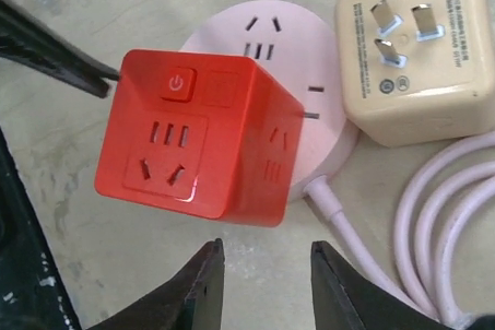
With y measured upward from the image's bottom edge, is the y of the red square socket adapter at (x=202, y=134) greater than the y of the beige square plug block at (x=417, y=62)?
no

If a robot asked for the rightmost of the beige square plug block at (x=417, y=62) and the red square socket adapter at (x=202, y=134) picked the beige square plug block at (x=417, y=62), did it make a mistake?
no

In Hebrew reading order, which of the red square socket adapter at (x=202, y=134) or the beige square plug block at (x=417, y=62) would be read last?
the red square socket adapter

